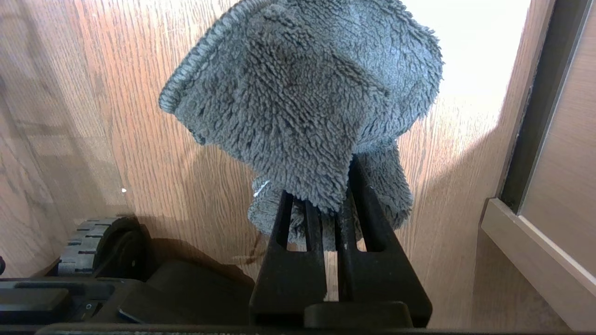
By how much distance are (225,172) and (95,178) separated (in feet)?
0.758

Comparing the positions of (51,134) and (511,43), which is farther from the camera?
(51,134)

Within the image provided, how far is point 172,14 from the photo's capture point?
40.8 cm

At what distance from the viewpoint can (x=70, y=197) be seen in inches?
21.30

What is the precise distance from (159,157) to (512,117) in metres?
0.521

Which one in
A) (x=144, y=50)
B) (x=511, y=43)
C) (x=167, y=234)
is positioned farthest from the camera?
(x=167, y=234)

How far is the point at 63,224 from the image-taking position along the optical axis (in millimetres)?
568

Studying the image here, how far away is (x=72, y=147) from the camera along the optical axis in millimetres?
497

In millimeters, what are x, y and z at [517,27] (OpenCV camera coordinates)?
(246, -164, 333)

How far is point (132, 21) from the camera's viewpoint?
41.3cm

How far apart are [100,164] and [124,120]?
3.92 inches

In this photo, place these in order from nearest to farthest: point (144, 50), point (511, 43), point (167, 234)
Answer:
1. point (511, 43)
2. point (144, 50)
3. point (167, 234)

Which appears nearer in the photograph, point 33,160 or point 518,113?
point 518,113

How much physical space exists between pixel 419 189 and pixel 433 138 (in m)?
0.078

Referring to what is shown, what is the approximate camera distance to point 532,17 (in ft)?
1.074

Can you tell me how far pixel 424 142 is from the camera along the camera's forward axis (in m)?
0.402

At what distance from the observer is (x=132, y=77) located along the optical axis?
0.446 metres

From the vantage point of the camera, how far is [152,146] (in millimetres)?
495

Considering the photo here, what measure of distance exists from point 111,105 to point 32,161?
0.192 metres

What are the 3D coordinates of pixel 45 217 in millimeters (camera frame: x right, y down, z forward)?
(-478, 85, 562)

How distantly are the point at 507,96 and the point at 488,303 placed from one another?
35.2 centimetres

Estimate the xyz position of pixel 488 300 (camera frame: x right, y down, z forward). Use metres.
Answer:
(0.320, 0.216, 0.503)

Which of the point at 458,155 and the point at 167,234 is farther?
the point at 167,234
